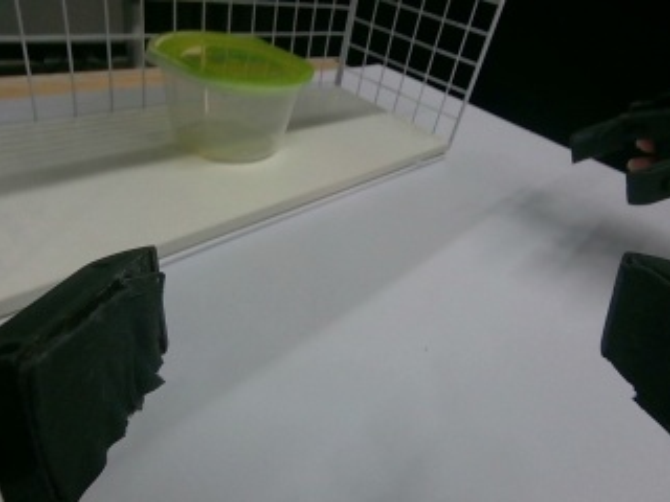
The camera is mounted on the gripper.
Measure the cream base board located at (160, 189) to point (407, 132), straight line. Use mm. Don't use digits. Two hundred fifty-four millimetres.
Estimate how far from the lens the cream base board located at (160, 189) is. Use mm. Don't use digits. Two hundred seventy-four millimetres.
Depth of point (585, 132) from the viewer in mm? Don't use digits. Three hundred fifty-two millimetres.
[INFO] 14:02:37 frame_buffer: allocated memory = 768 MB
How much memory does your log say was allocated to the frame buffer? The log says 768 MB was allocated.
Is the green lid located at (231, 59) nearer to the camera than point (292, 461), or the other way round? Point (292, 461).
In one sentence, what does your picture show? It shows a see-through tub with a green lid on a cream board edged by wire mesh, seen from between dark gripper fingers.
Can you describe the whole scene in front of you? A clear plastic container with a green lid sits on a cream-coloured board, with white wire grid panels behind and beside it. The board rests on a plain white surface, and dark gripper fingers show at the left and right edges. Another dark gripper-like object reaches in at the upper right.
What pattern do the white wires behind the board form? A grid
